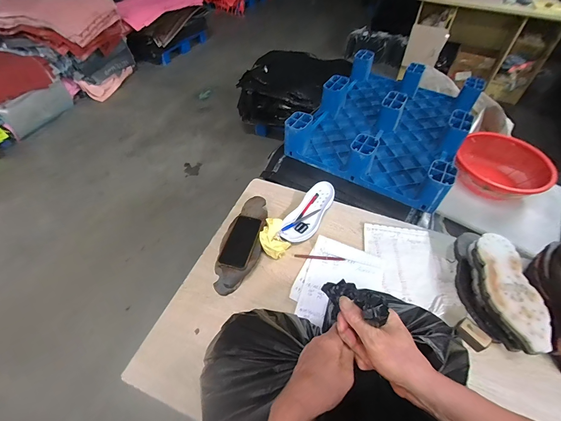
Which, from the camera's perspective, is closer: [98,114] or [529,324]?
[529,324]

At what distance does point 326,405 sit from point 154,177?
1.956 m

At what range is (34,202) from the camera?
182.0cm

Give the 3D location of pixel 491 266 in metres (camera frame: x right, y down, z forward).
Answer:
(0.495, 0.130, 0.672)

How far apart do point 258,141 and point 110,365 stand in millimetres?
1575

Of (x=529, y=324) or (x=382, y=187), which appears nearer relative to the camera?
(x=529, y=324)

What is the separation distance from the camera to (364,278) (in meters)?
0.773

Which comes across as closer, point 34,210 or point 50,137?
point 34,210

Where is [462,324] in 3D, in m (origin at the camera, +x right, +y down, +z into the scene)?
(0.428, 0.268, 0.670)

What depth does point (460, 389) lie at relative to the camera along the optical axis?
0.321 meters

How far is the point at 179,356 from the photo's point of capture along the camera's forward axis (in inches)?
25.39

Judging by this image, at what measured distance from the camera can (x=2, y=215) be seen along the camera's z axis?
1.783 metres

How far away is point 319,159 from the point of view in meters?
1.102

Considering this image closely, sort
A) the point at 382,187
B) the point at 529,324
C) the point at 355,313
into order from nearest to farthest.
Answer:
the point at 355,313 < the point at 529,324 < the point at 382,187

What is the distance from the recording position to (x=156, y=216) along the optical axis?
5.914ft

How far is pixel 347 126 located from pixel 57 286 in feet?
5.553

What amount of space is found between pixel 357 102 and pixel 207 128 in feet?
4.772

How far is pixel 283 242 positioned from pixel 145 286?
3.492 ft

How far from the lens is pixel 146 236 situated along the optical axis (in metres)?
1.711

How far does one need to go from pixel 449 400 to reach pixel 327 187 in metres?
0.689

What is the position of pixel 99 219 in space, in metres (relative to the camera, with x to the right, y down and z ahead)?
(-1.107, 0.053, 1.750)

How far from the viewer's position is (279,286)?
2.494 feet

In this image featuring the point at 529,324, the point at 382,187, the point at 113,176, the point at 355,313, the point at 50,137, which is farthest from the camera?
the point at 50,137
